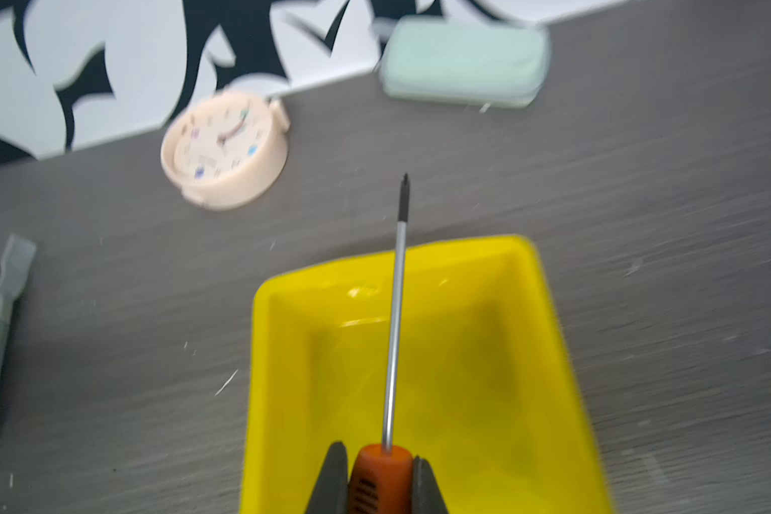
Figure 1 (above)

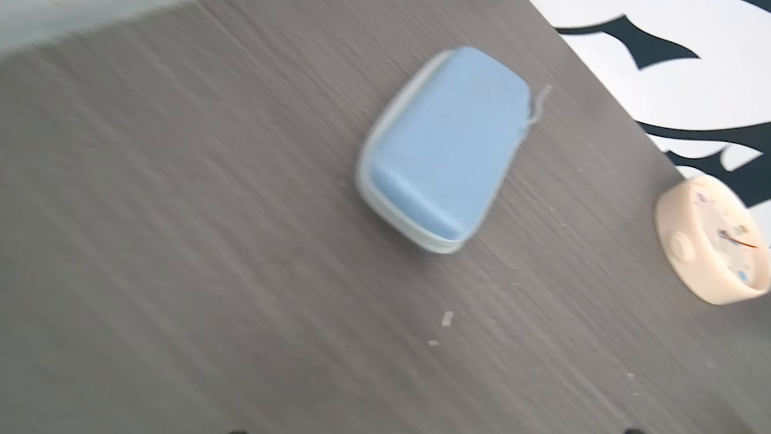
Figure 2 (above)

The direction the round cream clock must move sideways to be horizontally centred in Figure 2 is left.
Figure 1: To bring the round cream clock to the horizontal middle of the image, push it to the right.
